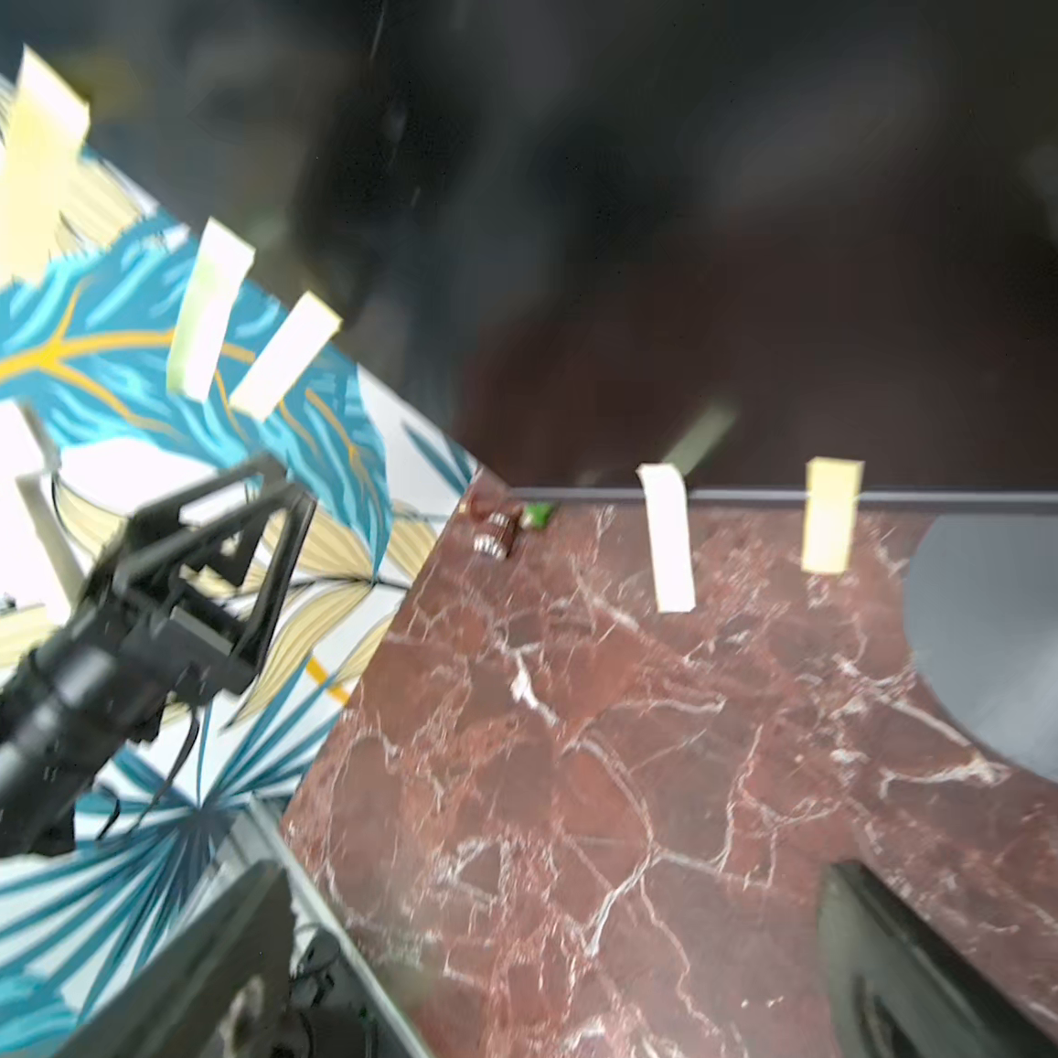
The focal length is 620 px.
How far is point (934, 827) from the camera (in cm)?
35.4
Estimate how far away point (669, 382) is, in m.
0.25
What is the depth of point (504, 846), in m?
0.51
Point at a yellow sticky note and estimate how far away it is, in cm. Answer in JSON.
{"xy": [50, 116], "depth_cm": 21.2}
